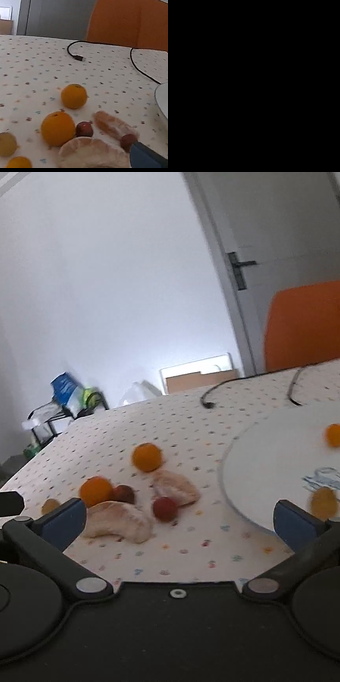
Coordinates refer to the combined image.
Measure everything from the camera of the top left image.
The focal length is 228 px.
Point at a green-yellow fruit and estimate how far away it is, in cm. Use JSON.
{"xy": [6, 143], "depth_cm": 23.7}
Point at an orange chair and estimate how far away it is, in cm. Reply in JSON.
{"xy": [140, 24], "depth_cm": 84.0}
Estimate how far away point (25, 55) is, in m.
0.47
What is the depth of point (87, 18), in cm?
179.6
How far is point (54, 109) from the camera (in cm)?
33.5
